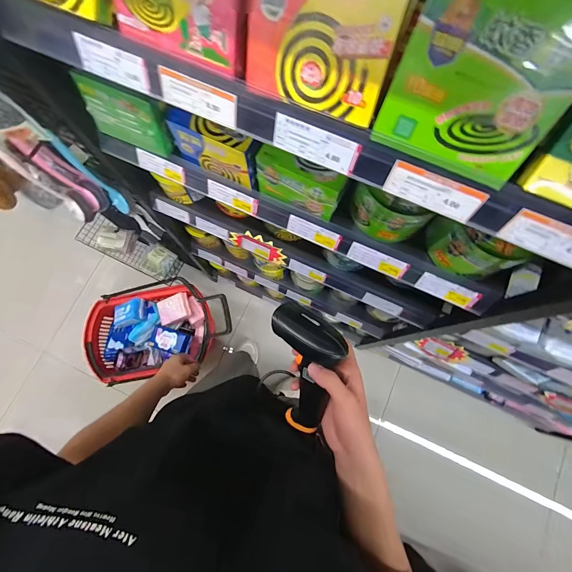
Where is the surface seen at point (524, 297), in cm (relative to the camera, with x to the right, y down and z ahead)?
(35.5, 1.8, 46.1)

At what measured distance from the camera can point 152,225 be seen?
0.986 metres

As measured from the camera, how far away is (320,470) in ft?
1.192

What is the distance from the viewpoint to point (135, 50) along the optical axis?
13.74 inches

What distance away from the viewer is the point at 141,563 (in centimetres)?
29.9

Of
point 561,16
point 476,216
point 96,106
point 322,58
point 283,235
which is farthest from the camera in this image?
point 283,235

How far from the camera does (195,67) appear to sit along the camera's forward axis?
335 millimetres

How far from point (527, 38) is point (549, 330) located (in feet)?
1.751

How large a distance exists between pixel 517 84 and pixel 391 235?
27.2 cm

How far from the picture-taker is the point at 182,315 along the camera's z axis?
4.036 feet

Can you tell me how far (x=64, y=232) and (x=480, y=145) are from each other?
6.270 ft

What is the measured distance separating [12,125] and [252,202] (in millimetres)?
387

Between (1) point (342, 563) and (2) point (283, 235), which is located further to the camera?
(2) point (283, 235)

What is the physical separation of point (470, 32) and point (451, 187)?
0.405 ft

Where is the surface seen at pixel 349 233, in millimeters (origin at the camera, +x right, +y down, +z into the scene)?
(108, -90, 530)

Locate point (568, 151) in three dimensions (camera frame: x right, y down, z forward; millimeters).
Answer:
(240, -114, 263)

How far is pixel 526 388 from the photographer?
45.17 inches

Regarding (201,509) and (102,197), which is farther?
(102,197)

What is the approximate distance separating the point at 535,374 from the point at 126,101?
1072 mm

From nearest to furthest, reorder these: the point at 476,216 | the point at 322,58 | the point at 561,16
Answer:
the point at 561,16 < the point at 322,58 < the point at 476,216

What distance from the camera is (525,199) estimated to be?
11.58 inches

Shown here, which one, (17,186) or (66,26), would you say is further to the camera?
(17,186)

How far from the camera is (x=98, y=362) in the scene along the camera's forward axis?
125.6 centimetres
